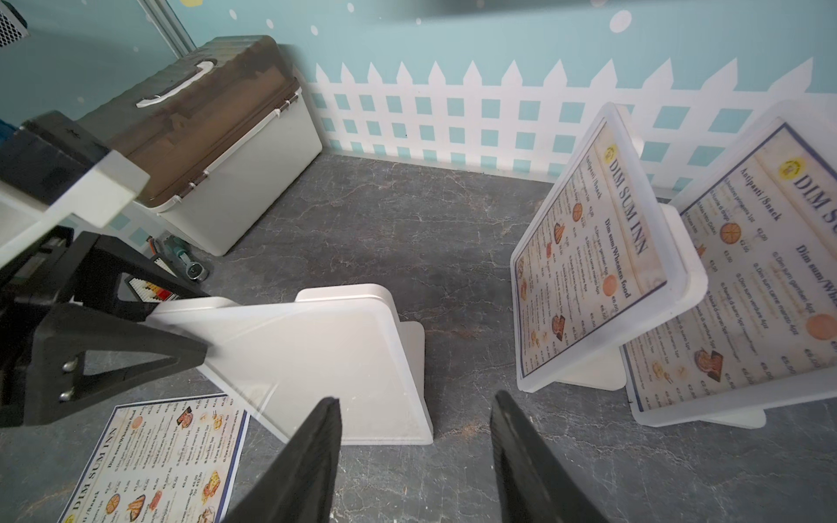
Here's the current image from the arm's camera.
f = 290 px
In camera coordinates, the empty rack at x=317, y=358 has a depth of 0.205 meters.
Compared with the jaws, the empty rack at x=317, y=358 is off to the left.
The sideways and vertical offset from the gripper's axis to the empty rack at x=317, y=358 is 0.068 meters left and 0.065 meters down.
